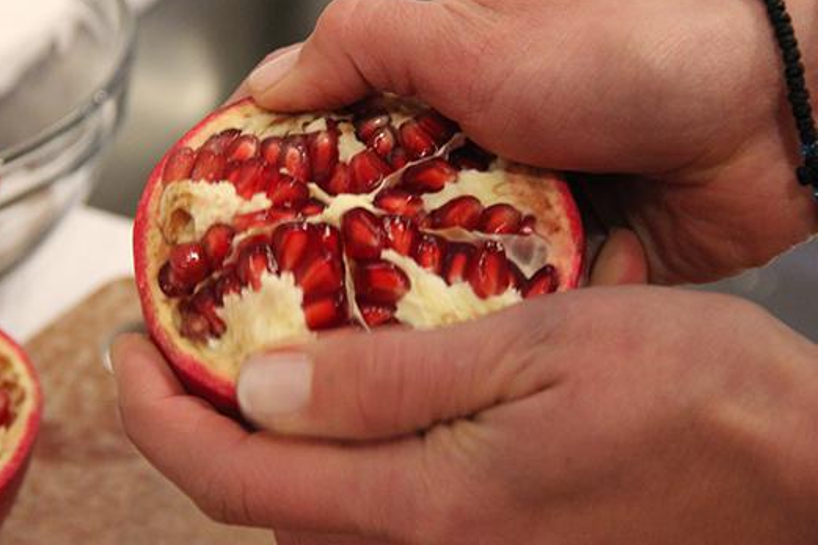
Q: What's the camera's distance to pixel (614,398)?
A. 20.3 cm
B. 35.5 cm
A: B.
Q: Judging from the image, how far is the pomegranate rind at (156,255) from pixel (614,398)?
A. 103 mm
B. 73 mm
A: A.
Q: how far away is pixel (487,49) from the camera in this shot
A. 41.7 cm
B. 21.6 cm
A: A.
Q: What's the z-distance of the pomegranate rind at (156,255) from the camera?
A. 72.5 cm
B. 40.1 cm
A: B.
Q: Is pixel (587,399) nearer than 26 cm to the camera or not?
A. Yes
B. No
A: B.
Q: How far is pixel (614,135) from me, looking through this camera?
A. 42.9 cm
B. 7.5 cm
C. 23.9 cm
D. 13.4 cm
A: A.
